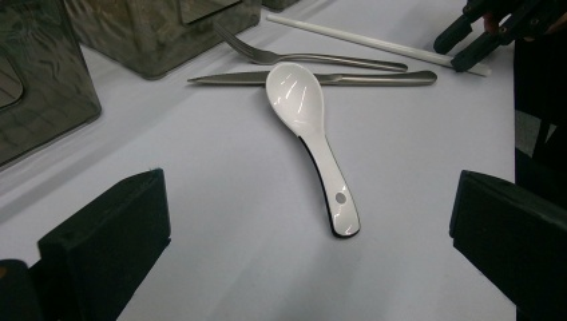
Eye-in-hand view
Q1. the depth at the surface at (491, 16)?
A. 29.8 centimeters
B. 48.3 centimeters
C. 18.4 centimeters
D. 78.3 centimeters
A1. A

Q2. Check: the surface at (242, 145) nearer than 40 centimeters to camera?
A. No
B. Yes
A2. B

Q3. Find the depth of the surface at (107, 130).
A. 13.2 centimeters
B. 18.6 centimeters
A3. B

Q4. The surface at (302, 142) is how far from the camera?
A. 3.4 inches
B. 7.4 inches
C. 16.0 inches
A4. B

